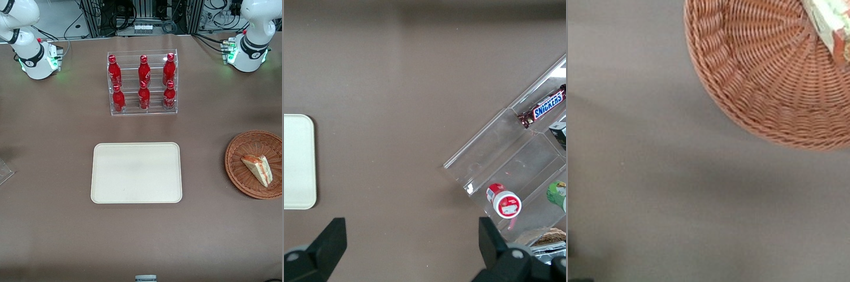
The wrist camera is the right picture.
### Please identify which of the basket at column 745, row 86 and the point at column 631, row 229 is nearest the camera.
Of the two, the basket at column 745, row 86 and the point at column 631, row 229, the one nearest the camera is the basket at column 745, row 86.

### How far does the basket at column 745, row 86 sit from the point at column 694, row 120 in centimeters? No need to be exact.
The segment joining the point at column 694, row 120 and the basket at column 745, row 86 has a length of 9 centimetres.

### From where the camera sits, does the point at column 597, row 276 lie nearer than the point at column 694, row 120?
no

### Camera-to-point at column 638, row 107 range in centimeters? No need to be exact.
The camera is separated from the point at column 638, row 107 by 67 centimetres.

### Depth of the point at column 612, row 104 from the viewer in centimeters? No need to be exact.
From the lens, the point at column 612, row 104 is about 68 centimetres away.

